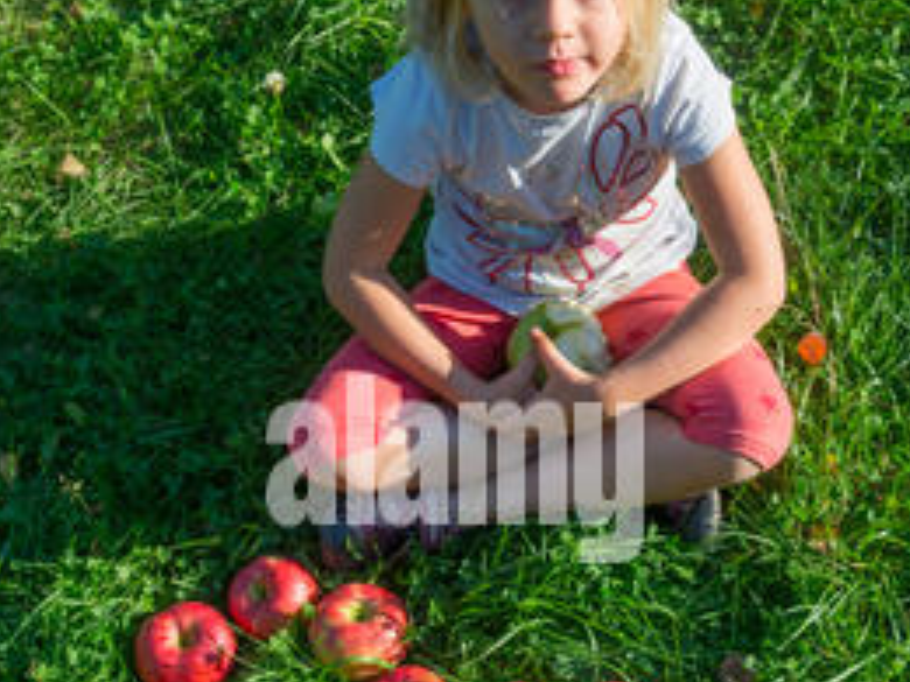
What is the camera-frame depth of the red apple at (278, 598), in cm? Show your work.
Edges: (233, 623), (304, 567)
Physical span across the view ≈ 18.8 cm
Span in the image = √((304 - 233)² + (623 - 567)²) = 90 px
Focal length ≈ 1590 px
Depth = focal length × physical span / span in the image = 1590 × 18.8 / 90 = 332.1 cm
